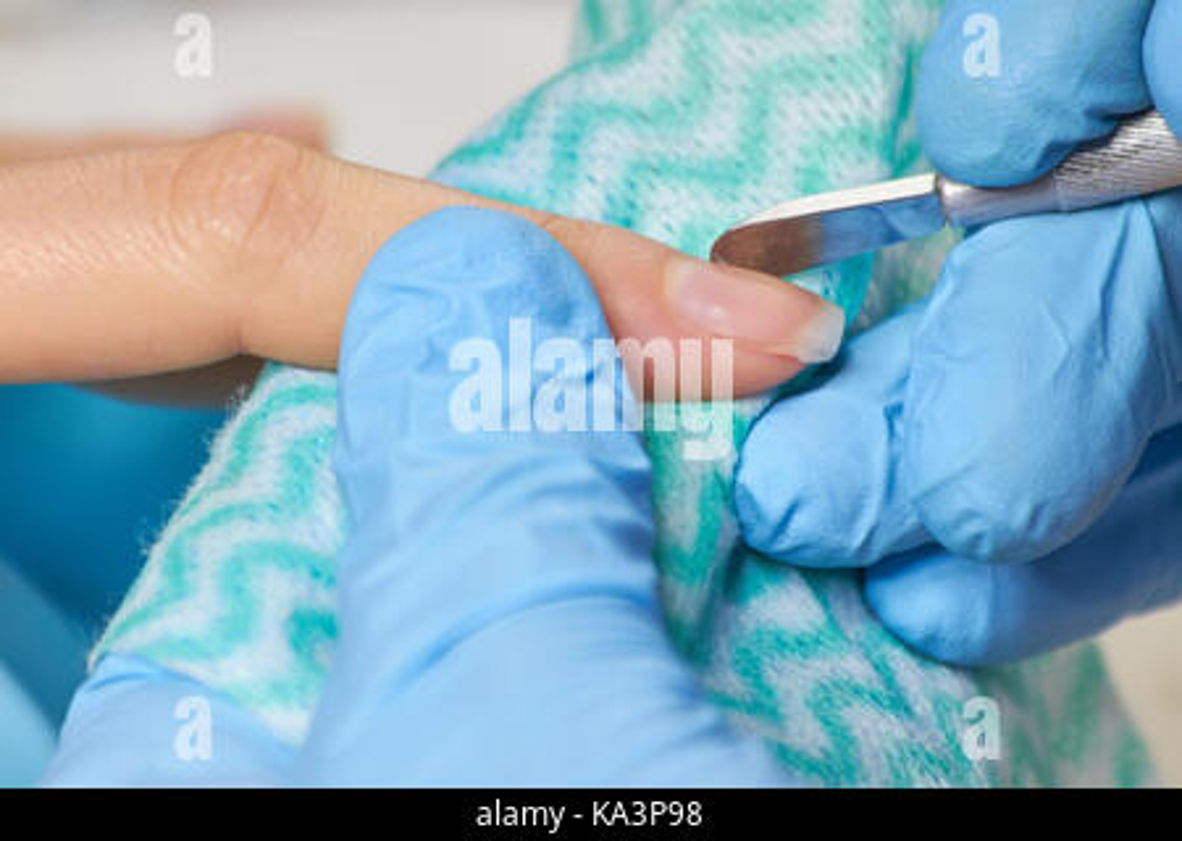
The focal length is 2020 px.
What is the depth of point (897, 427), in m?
0.168
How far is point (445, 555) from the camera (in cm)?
13.9
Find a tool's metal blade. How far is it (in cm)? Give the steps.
Pixel: (833, 227)
Opposite edges: (713, 256), (939, 201)
Size in pixels = √((939 - 713)² + (256 - 201)²) = 233 px
True size ≈ 1.9 cm
Distance from the camera = focal length × true size / size in pixels = 2020 × 1.9 / 233 = 16.5 cm
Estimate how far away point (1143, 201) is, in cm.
16.7
